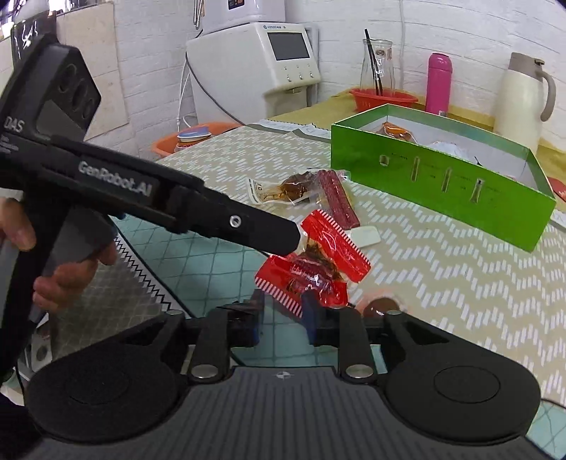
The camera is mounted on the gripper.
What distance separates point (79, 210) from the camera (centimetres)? It's about 10.8 cm away.
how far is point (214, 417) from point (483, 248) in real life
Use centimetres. Estimated: 27.3 cm.
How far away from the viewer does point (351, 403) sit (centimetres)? About 4.5 cm.
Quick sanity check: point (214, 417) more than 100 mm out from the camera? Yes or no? No
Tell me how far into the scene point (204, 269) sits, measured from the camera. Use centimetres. It's about 21.9 cm away.
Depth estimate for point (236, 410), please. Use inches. It's roughly 1.7 in from the lens.
